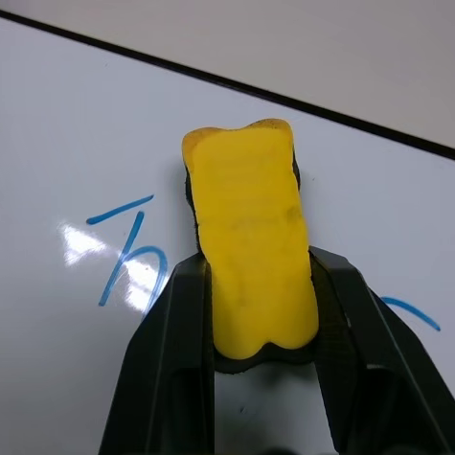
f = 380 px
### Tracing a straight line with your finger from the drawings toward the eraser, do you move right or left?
right

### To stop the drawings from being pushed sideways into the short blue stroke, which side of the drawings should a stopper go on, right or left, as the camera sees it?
right

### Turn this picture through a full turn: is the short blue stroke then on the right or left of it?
right

